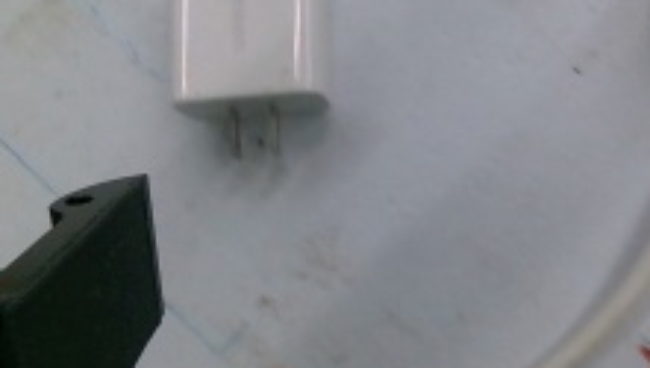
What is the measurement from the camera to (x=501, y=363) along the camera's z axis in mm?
193

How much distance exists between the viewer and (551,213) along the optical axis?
0.196 m

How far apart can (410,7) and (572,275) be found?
0.101 meters

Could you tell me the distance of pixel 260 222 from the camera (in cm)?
21.1

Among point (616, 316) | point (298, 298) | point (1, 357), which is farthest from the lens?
point (298, 298)

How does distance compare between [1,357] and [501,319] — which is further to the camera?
[501,319]

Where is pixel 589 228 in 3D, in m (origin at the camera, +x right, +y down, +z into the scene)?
(0.083, 0.014, 0.194)

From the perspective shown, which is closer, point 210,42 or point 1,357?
point 1,357

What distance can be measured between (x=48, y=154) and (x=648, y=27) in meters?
0.204

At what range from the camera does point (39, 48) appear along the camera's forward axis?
9.17 inches

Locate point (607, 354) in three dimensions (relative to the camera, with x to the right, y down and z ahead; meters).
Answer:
(0.086, 0.052, 0.188)

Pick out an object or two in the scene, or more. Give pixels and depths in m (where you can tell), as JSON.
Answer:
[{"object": "white cable", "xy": [610, 319]}, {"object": "adapter", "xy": [251, 27], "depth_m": 0.193}]

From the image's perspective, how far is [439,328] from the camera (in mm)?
197

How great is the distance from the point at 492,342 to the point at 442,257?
0.030 meters

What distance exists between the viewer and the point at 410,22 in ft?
0.695

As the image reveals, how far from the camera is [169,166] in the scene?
219 millimetres

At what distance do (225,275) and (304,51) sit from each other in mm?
77

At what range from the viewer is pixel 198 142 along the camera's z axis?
0.717 feet
